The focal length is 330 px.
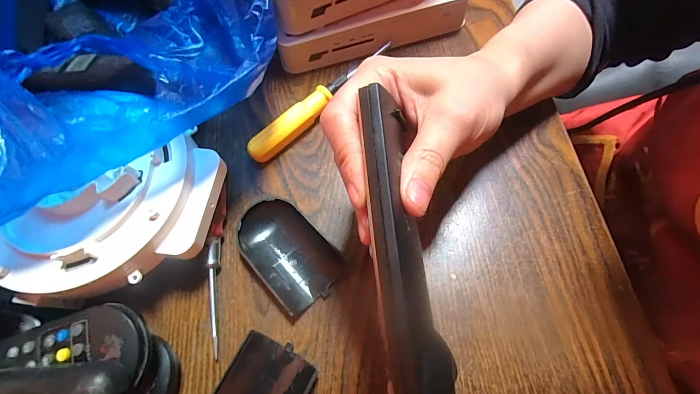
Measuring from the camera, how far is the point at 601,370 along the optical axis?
20.1 cm

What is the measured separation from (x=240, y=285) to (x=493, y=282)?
0.578 feet

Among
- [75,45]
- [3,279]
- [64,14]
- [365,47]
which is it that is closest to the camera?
[3,279]

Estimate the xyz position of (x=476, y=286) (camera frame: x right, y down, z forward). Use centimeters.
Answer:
(8.6, 6.1, 22.5)

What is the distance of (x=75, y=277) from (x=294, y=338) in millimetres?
132

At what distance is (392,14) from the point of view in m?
0.28

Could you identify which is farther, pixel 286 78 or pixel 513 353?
pixel 286 78

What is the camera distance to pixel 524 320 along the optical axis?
0.706 ft

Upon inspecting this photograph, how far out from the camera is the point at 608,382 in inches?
7.80

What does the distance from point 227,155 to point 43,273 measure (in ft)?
0.45

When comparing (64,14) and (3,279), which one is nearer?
(3,279)

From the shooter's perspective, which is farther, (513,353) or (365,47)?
(365,47)

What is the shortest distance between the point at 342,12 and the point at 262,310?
0.25 meters

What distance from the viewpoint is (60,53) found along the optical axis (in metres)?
0.21

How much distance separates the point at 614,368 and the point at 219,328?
249 millimetres

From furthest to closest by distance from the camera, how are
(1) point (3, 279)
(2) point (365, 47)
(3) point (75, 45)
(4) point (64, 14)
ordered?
(4) point (64, 14), (2) point (365, 47), (3) point (75, 45), (1) point (3, 279)

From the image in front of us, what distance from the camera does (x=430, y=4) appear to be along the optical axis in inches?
11.25

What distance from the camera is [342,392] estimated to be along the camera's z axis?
0.21 meters

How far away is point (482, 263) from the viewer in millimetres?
231

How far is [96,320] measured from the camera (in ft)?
0.59

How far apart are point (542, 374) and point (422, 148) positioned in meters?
0.17

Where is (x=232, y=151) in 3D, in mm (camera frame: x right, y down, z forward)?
(-99, -38, 279)

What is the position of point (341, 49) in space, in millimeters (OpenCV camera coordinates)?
(-8, -132, 298)
